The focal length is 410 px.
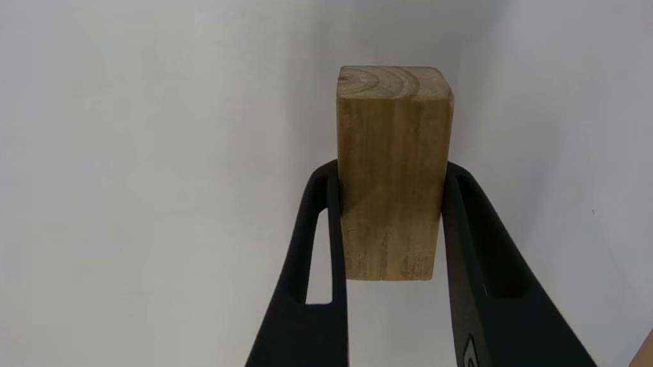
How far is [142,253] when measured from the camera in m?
0.18

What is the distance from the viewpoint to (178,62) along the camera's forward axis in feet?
0.49

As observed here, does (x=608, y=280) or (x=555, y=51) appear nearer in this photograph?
(x=555, y=51)

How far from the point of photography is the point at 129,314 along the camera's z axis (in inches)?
7.71

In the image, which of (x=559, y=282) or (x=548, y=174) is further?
(x=559, y=282)

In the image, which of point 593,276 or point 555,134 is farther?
point 593,276

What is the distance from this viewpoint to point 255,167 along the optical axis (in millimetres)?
166

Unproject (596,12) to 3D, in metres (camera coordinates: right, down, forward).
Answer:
(0.098, -0.062, 0.141)

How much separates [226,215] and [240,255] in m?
0.02

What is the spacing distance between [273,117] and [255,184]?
2.9cm

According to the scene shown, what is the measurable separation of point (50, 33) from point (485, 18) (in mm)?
148

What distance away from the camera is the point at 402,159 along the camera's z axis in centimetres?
10.7

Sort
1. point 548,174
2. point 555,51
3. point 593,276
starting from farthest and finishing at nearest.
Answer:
1. point 593,276
2. point 548,174
3. point 555,51

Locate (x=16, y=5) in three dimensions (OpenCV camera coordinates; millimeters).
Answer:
(-98, -57, 141)

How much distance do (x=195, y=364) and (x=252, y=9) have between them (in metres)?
0.17

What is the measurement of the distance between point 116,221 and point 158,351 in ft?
0.24

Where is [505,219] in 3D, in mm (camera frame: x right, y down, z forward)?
(80, 16, 177)

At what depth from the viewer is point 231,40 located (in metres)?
0.15

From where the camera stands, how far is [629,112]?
6.14 inches

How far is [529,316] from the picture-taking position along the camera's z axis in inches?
2.76

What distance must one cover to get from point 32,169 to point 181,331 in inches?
3.70

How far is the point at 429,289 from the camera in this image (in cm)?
19.0

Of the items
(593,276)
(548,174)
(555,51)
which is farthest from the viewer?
(593,276)
